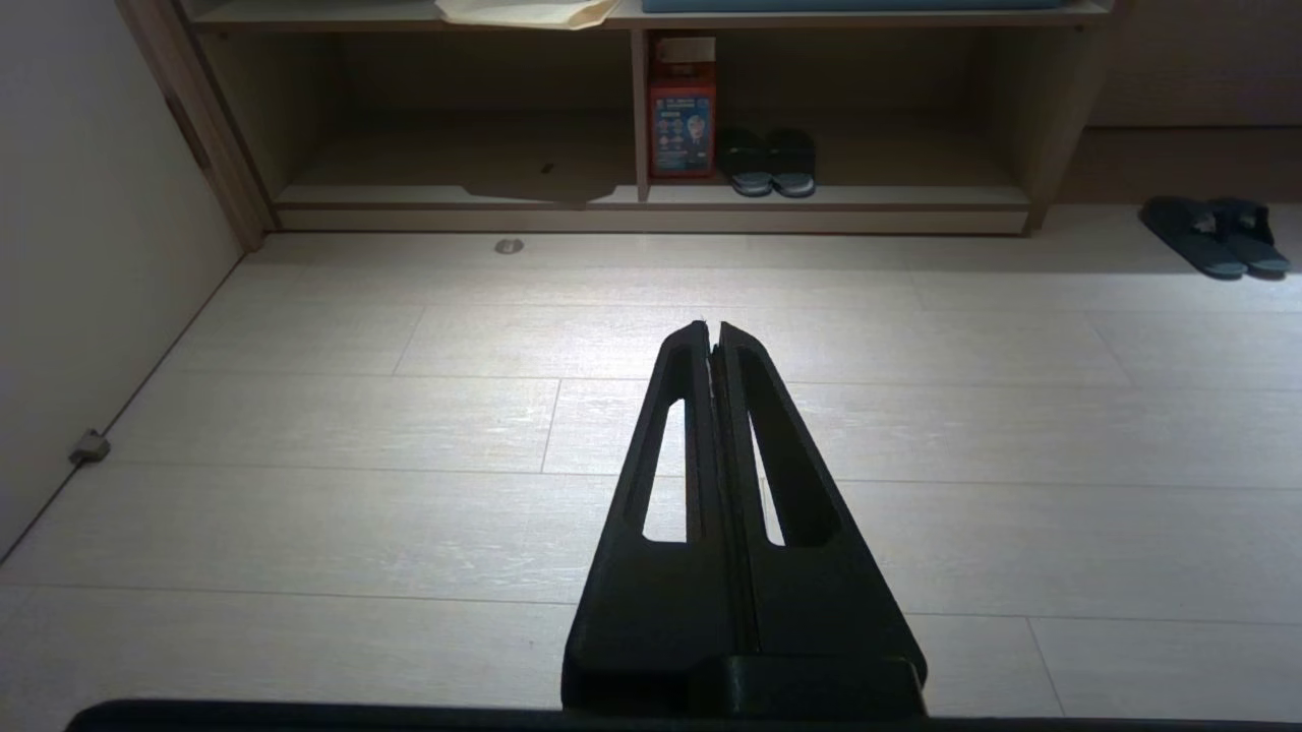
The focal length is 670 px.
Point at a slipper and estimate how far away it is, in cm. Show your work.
Pixel: (1177, 220)
Edges: (1155, 197), (1244, 272)
Apparent size = sqrt((1244 - 1155)^2 + (272 - 197)^2) = 116 px
True size: about 24.3 cm
Distance from the camera = focal length * true size / apparent size = 670 * 24.3 / 116 = 140.4 cm
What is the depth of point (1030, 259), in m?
1.310
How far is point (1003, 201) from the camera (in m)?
1.333
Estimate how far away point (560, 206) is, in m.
1.371
